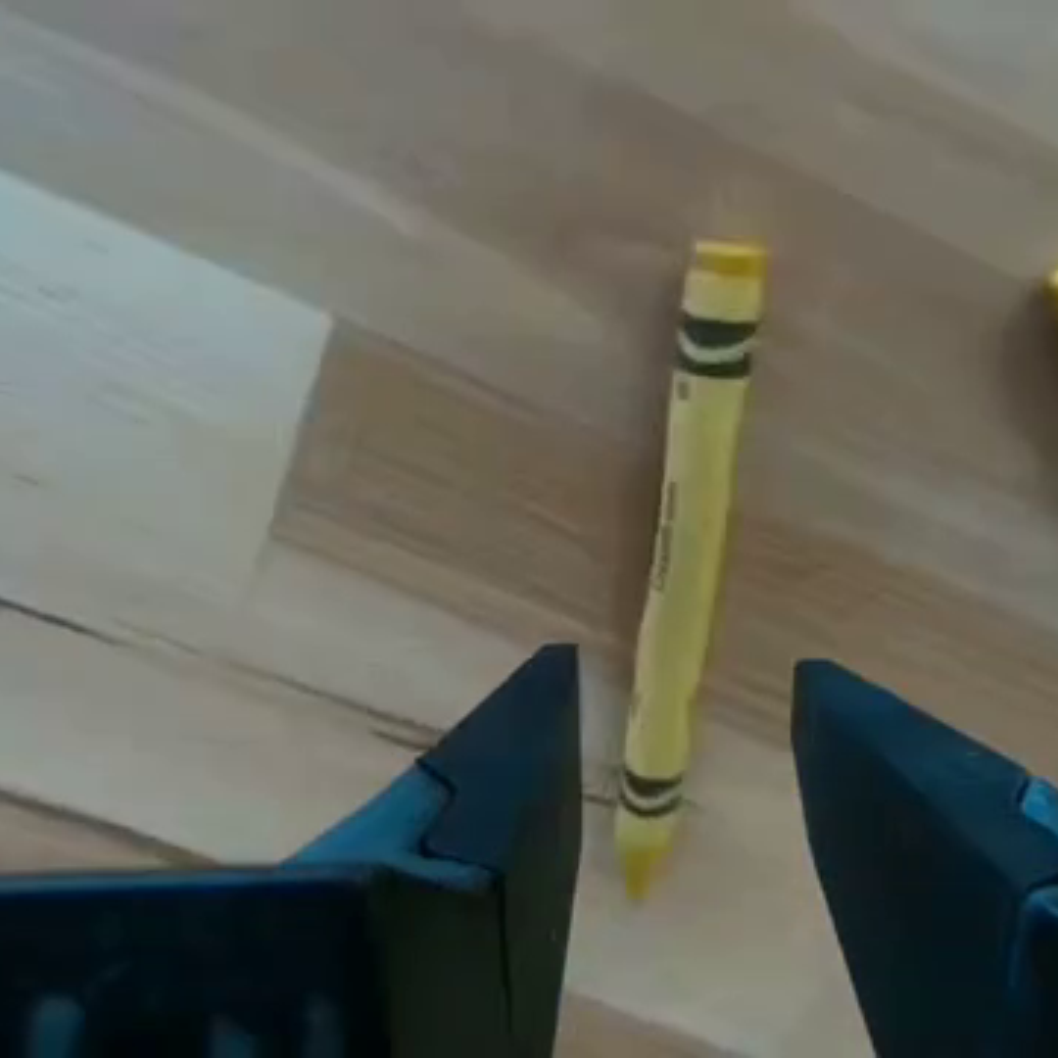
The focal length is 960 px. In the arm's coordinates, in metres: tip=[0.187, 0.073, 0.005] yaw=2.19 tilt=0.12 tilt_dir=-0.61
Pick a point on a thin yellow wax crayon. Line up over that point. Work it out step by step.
Thin yellow wax crayon: pixel (677, 559)
Where the gripper would land: (713, 632)
Error right in the picture: about -0.004 m
Error up in the picture: about 0.009 m
Picture right, in the arm's axes = (cos(yaw), sin(yaw)) = (cos(2.19), sin(2.19)) = (-0.580, 0.814)
Picture up, in the arm's axes = (-sin(yaw), cos(yaw)) = (-0.814, -0.580)
Move = error right * picture right + error up * picture up = -0.004 * (-0.580, 0.814) + 0.009 * (-0.814, -0.580) = (-0.005, -0.008) m
New position = tip + move = (0.187, 0.073) + (-0.005, -0.008) = (0.182, 0.065) m
Length of the move = sqrt((-0.005)^2 + (-0.008)^2) = 0.009 m
Already lined up (within 0.02 m)? 0.009 < 0.02, so yes
